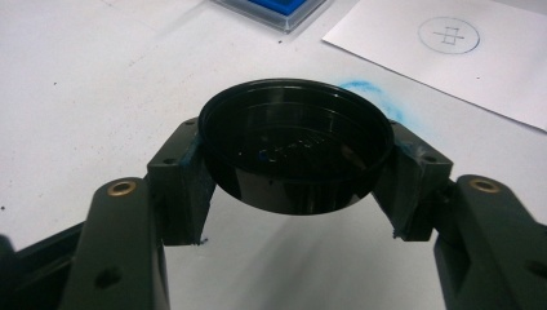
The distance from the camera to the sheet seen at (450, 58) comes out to 18.5 cm.
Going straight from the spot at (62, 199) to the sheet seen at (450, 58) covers 25.4 cm.
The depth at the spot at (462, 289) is 6.3 cm.
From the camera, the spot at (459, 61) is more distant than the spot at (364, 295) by 6.2 cm.
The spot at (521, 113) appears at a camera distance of 16.0 cm.
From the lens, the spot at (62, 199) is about 15.6 cm away.
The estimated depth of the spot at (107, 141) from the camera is 17.4 cm.
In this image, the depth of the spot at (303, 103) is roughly 11.3 cm.
